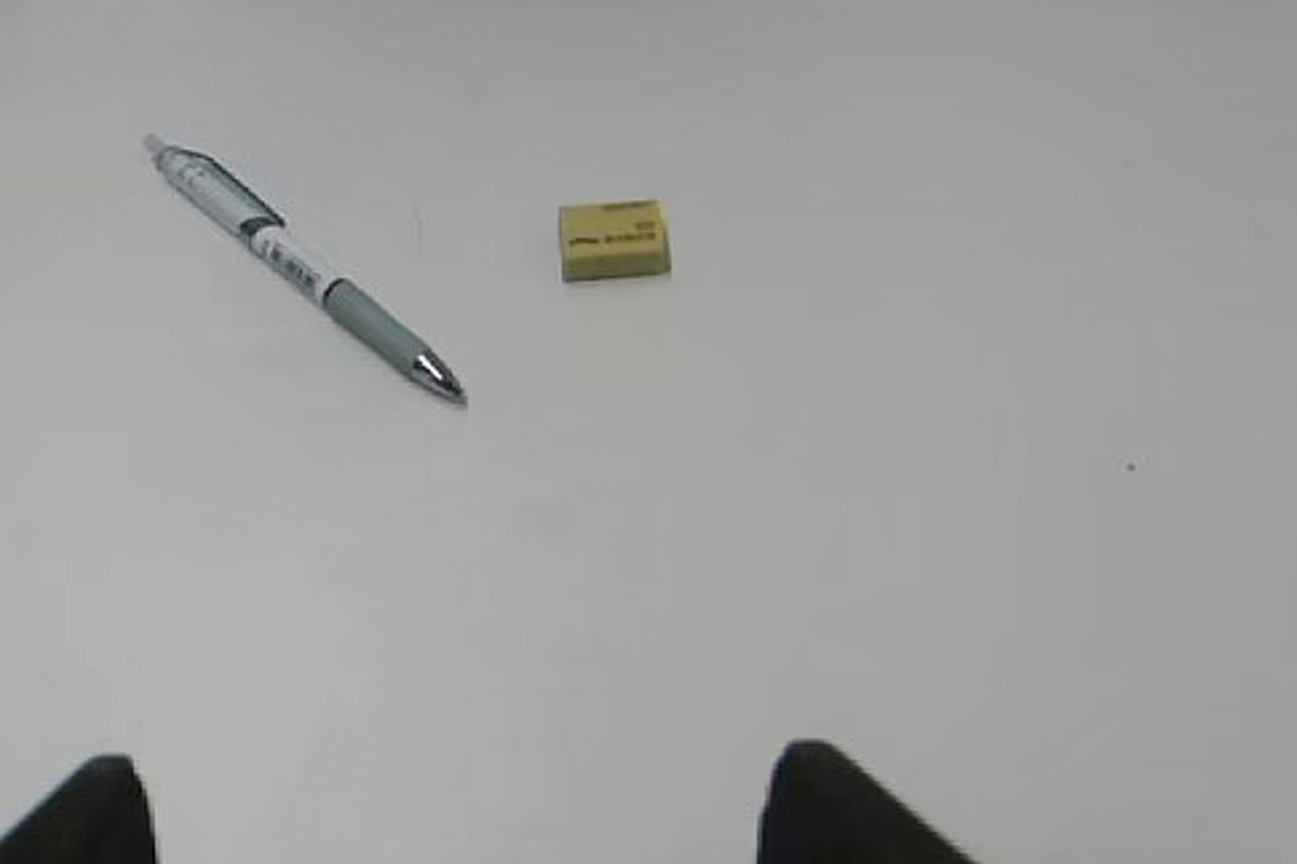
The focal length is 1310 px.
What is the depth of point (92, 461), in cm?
38.9
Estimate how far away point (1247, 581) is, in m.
0.356
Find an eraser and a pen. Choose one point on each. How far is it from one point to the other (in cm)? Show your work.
Eraser: pixel (613, 239), depth: about 40.5 cm
Pen: pixel (196, 177), depth: about 42.8 cm
Difference across the image: about 13.6 cm
Depth difference = 42.8 - 40.5 = 2.3 cm
Total distance = sqrt(difference across the image^2 + depth difference^2) = sqrt(13.6^2 + 2.3^2) = 13.8 cm
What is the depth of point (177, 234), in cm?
42.7
